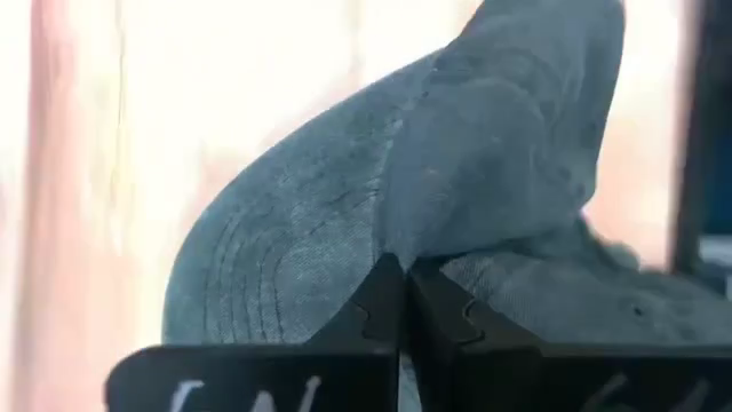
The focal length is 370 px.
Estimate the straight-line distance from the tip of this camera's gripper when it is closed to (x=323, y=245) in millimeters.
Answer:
32

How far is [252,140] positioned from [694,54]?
0.279m

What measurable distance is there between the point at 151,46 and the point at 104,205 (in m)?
0.077

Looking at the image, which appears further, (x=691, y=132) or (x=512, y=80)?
(x=691, y=132)

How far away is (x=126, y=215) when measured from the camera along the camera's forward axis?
0.172m

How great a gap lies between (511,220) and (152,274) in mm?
162

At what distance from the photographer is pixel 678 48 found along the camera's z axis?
0.765ft

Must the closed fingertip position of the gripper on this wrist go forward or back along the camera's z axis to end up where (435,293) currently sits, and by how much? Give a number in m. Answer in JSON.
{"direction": "back", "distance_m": 0.031}

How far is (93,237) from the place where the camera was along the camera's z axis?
0.169m

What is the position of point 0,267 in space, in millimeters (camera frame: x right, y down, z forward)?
(-163, 25, 162)

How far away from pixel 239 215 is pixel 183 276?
0.095 feet

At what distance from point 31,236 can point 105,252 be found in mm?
30

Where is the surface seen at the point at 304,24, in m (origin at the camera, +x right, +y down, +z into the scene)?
(-0.032, -0.093, 0.184)

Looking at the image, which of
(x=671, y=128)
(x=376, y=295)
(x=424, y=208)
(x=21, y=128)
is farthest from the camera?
(x=671, y=128)

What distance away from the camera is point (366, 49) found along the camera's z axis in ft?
0.629

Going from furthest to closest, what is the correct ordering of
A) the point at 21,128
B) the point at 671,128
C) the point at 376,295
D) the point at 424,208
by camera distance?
the point at 671,128 > the point at 21,128 > the point at 424,208 > the point at 376,295

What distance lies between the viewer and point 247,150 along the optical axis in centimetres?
18.2

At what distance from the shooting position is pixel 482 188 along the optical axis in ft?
0.392

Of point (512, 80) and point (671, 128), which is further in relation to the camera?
point (671, 128)

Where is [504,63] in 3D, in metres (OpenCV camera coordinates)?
(0.047, -0.051, 0.129)

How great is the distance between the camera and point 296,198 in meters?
0.131

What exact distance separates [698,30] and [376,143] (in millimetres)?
249

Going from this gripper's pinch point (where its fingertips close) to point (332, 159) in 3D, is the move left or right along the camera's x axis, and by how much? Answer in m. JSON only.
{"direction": "left", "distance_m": 0.023}

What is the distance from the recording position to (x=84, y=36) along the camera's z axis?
0.538 feet

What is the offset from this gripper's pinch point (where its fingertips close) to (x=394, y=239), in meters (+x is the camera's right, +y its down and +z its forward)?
(-0.002, -0.010, 0.005)

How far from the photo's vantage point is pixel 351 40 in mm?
190

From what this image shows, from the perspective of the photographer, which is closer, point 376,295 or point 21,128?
point 376,295
